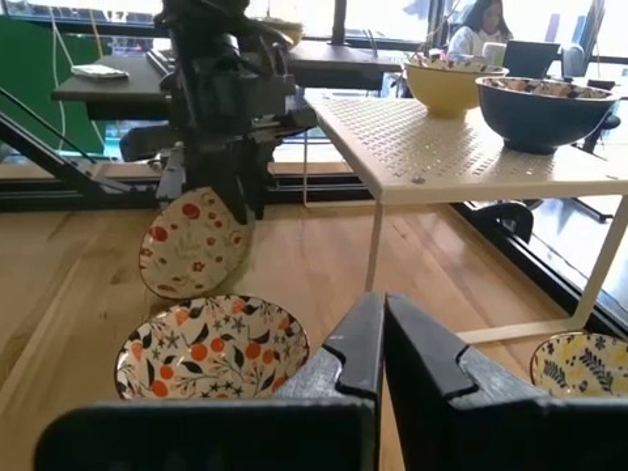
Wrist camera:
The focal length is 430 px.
Please tell me the depth of the surface at (555, 186) as seen from the camera. No need to be exact. Reply in plain English. -> The camera sees the surface at (555, 186) at a depth of 0.31 m.
I want to know how far the surface at (313, 73) is from the camera. No need to be exact. Reply in plain English. -> The surface at (313, 73) has a depth from the camera of 1.01 m.
I'm trying to figure out if the surface at (287, 339) or the surface at (446, 287) is closer to the camera. Which? Reply in plain English. -> Comparing the surface at (287, 339) with the surface at (446, 287), the nearer to the camera is the surface at (287, 339).
Measured from the camera, is the surface at (160, 395) farther than the surface at (612, 75)? Reply YES or NO. -> NO
What's the distance between the surface at (555, 186) and the surface at (446, 287)? No need to be exact. Reply in plain English. -> Measured in 3D, the distance from the surface at (555, 186) to the surface at (446, 287) is 0.18 m.
So how far away from us is the surface at (415, 43) in this picture? No need to be exact. Reply in plain English. -> The surface at (415, 43) lies at roughly 3.15 m from the camera.
How far is the surface at (160, 395) from the surface at (612, 75)? No need to be exact. Reply in plain English. -> The surface at (612, 75) lies at a distance from the surface at (160, 395) of about 4.36 m.
Measure the surface at (415, 43) to the surface at (287, 339), straight line. No need to be exact. Reply in plain English. -> The vector from the surface at (415, 43) to the surface at (287, 339) has a length of 3.32 m.
